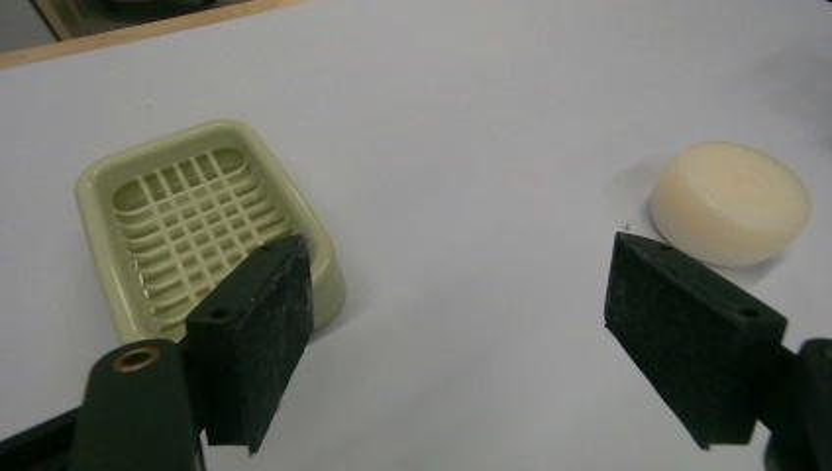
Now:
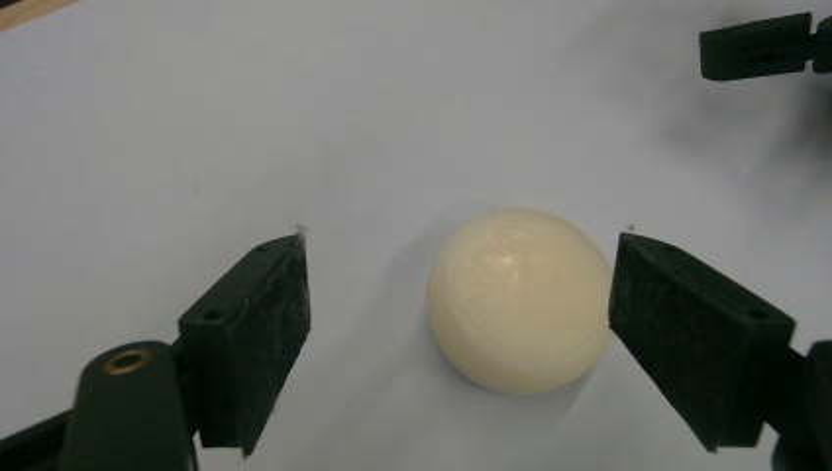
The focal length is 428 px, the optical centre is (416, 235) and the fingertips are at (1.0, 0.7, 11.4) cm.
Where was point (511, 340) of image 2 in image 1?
[738, 208]
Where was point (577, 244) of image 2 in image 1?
[779, 167]
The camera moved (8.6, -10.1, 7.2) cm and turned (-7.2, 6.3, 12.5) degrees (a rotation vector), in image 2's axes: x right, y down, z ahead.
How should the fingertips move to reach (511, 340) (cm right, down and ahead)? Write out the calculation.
Match in image 1: (738, 208)
Lens distortion: small
Corrected for the turn = (738, 208) rotated by (7.2, -6.3, -12.5) degrees = (659, 96)
Parallax in y = 96 − 340 = -244 px
Pixels from centre = 96 − 235 = -139 px
Depth = (focal length × move down − pixels from centre × move ahead) / parallax = (428 × (-10.1) − (-139) × 7.2) / (-244) = (-4322.8 − (-1000.8)) / (-244) = -3322 / (-244) = 13.6 cm
Right of the camera = (x − centre x) × depth / focal length = (511 − 416) × 13.6 / 428 = 3.0 cm
Down from the camera = (y − centre y) × depth / focal length = (340 − 235) × 13.6 / 428 = 3.3 cm
Offset = (right, down, depth) − fingertips = (3.0, 3.3, 13.6) − (1.0, 0.7, 11.4) = (2.0, 2.6, 2.2) cm
Would closing now pinch that exact spot? no
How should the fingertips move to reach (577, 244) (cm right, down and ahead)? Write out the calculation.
Match in image 1: (779, 167)
Lens distortion: small
Corrected for the turn = (779, 167) rotated by (7.2, -6.3, -12.5) degrees = (689, 49)
Parallax in y = 49 − 244 = -195 px
Pixels from centre = 49 − 235 = -186 px
Depth = (focal length × move down − pixels from centre × move ahead) / parallax = (428 × (-10.1) − (-186) × 7.2) / (-195) = (-4322.8 − (-1339.2)) / (-195) = -2983.6 / (-195) = 15.3 cm
Right of the camera = (x − centre x) × depth / focal length = (577 − 416) × 15.3 / 428 = 5.8 cm
Down from the camera = (y − centre y) × depth / focal length = (244 − 235) × 15.3 / 428 = 0.3 cm
Offset = (right, down, depth) − fingertips = (5.8, 0.3, 15.3) − (1.0, 0.7, 11.4) = (4.8, -0.4, 3.9) cm
Would closing now pinch that exact spot? no
